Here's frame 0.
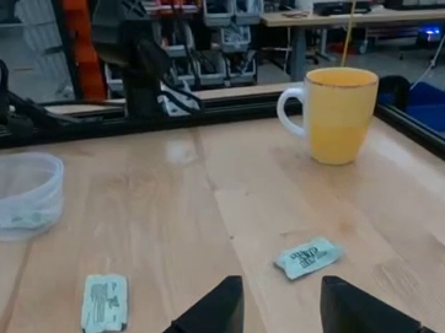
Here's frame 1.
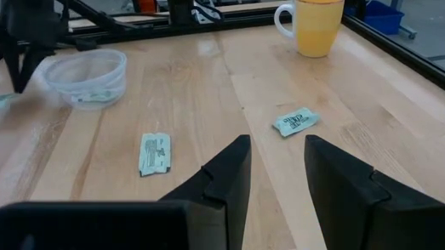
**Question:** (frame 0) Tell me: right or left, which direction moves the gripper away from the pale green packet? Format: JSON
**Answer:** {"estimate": "left"}

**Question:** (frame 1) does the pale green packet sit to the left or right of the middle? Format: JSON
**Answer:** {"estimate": "right"}

